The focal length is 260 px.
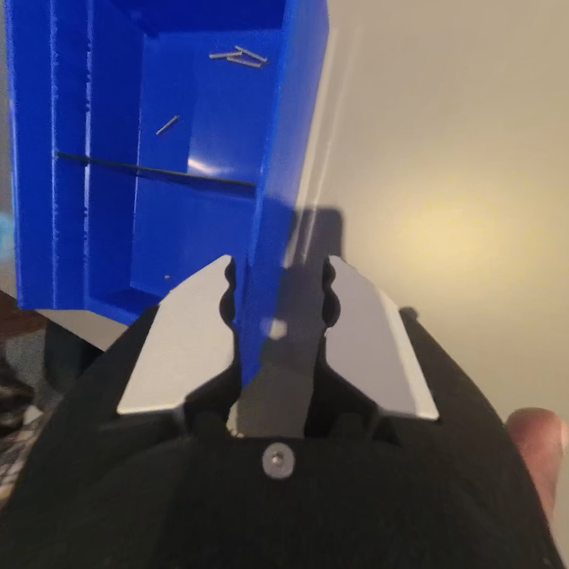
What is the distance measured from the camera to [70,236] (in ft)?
0.799

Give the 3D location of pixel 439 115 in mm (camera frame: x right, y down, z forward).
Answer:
(112, -123, 190)

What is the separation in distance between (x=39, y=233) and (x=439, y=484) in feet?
1.007

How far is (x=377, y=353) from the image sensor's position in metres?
0.077

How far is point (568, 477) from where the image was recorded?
204mm

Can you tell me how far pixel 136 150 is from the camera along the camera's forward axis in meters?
0.276

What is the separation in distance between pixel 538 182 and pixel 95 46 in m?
0.362

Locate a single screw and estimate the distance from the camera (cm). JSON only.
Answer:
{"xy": [167, 124], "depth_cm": 25.9}

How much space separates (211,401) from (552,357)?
0.247 meters

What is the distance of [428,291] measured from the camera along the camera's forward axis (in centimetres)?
21.3

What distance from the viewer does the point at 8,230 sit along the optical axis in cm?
37.7

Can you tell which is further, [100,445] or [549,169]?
[549,169]

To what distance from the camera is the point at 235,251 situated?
0.263 metres

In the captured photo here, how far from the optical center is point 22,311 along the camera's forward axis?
0.682 metres

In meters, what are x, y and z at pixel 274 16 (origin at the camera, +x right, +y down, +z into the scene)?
(-0.008, -0.210, 0.200)

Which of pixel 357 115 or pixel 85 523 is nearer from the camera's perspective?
pixel 85 523

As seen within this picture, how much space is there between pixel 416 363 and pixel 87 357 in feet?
1.862

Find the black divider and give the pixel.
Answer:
[156, 170]

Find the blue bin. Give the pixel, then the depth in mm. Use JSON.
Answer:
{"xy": [68, 168], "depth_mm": 227}

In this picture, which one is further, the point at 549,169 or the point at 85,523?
the point at 549,169
